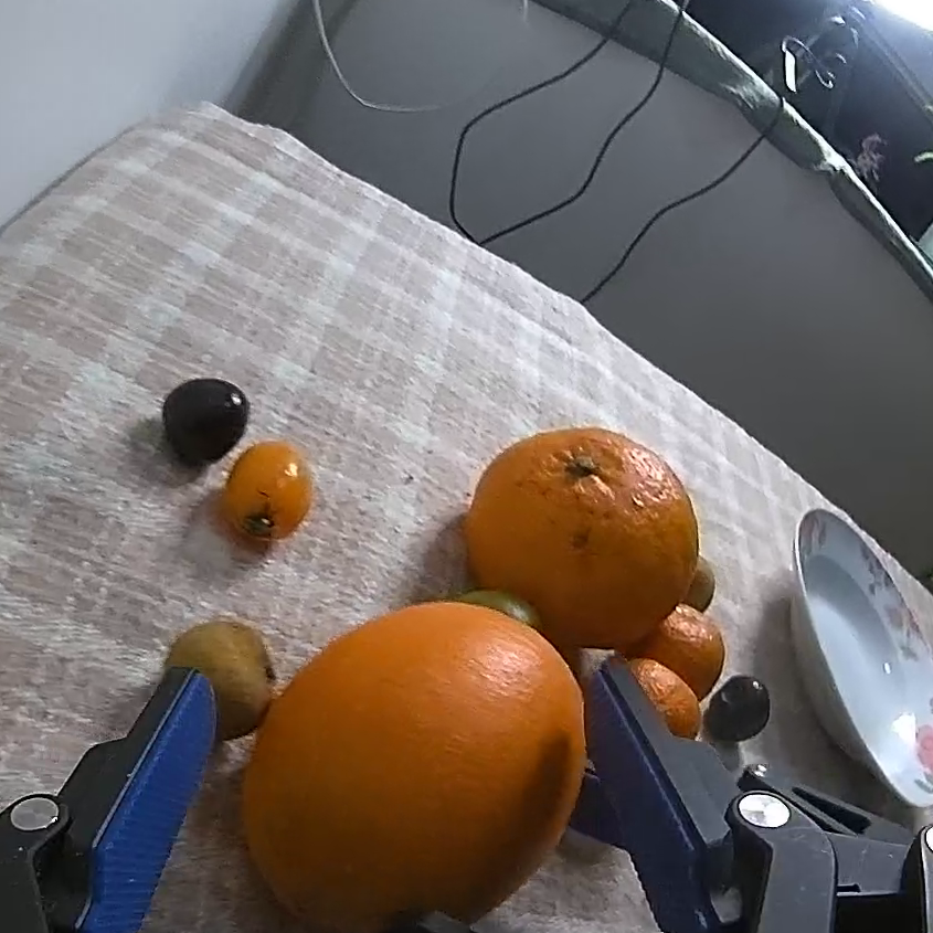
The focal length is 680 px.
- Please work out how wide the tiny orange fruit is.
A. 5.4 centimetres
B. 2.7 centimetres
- B. 2.7 centimetres
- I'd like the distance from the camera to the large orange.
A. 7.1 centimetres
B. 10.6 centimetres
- B. 10.6 centimetres
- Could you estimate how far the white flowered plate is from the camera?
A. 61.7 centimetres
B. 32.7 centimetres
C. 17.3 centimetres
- B. 32.7 centimetres
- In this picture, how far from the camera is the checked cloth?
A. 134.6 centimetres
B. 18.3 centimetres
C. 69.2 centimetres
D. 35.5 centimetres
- B. 18.3 centimetres
